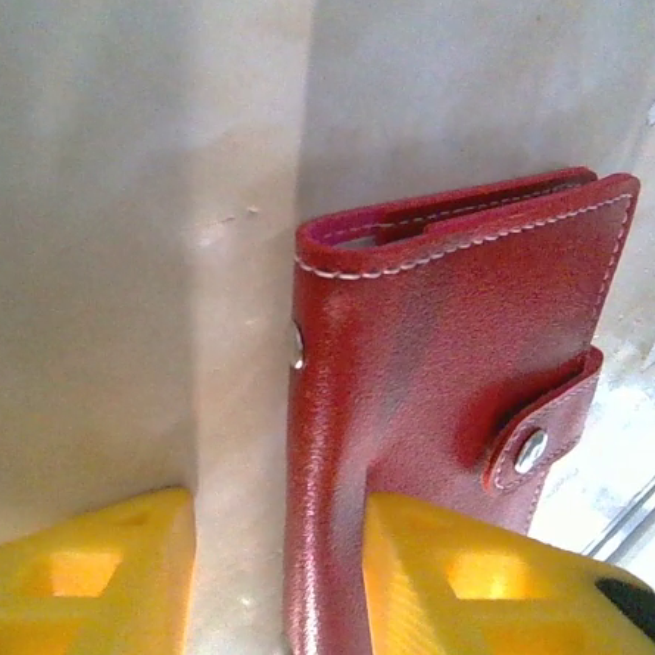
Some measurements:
Do you know how far the fingertips are from the red wallet, in mm? -> It measures 43 mm.
